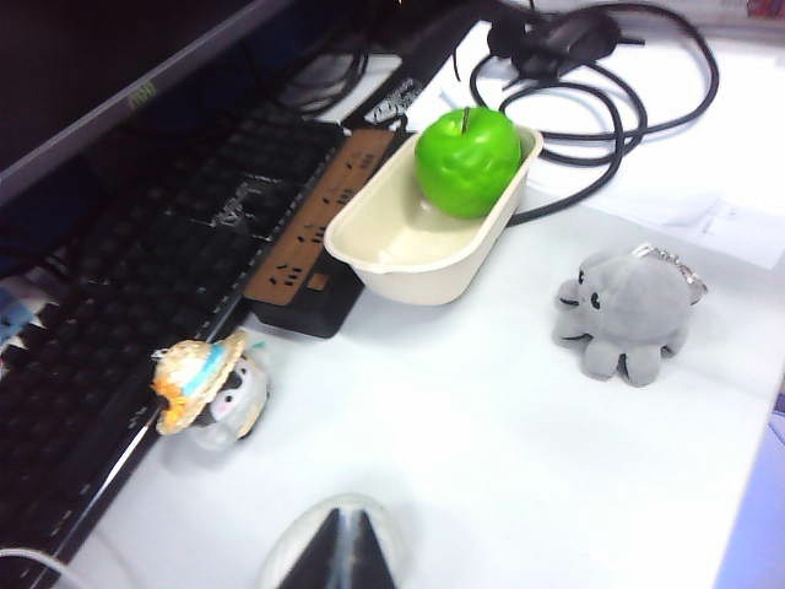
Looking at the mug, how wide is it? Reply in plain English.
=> I don't see a mug.
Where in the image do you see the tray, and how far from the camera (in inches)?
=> (x=405, y=252), 16.9 inches
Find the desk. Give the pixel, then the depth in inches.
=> (x=466, y=455), 12.7 inches
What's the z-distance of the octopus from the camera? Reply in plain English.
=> Maybe 12.3 inches.
